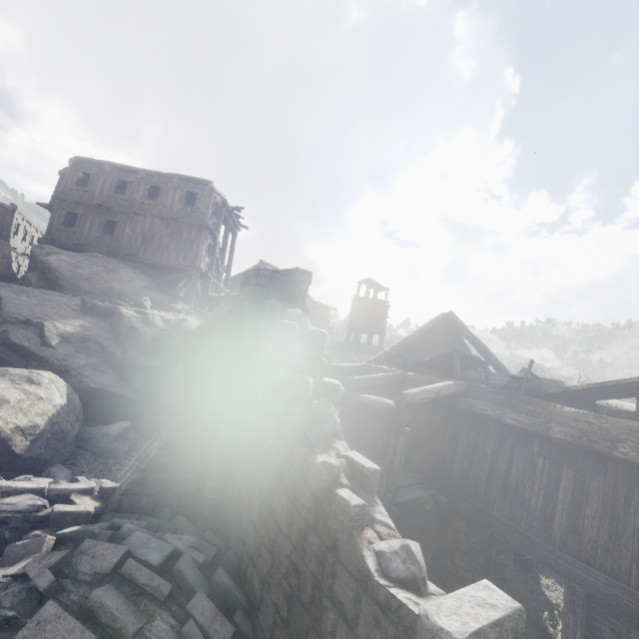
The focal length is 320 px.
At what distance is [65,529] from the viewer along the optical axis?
5.02m

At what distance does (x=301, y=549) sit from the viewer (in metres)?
3.89

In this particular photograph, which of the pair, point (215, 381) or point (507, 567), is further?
point (507, 567)

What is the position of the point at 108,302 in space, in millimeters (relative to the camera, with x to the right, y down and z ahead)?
(-9687, -802, 14656)

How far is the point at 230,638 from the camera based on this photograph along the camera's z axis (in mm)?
4125

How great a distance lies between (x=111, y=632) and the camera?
3572 millimetres

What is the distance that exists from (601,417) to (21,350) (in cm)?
1645

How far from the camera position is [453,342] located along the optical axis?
16.3 meters

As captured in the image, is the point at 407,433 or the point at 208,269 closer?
the point at 407,433

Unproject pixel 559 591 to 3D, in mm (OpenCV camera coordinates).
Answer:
(6881, 7797, 9156)

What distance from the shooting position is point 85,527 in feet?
16.2

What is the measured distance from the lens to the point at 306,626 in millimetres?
3527

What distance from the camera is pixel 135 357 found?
11914 millimetres

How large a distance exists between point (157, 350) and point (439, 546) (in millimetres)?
11358

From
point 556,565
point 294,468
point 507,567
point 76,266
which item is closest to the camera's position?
point 294,468

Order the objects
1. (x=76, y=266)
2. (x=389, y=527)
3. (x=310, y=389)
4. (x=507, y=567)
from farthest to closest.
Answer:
(x=76, y=266) > (x=507, y=567) > (x=310, y=389) > (x=389, y=527)

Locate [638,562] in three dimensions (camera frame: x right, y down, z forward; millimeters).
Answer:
(5636, 4295, 5645)

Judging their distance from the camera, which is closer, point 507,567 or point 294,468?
point 294,468

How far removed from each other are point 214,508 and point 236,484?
91 centimetres

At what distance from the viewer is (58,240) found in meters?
19.5

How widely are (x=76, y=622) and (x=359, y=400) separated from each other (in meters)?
6.96

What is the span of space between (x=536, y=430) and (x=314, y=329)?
586cm

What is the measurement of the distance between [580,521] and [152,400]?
43.5 ft
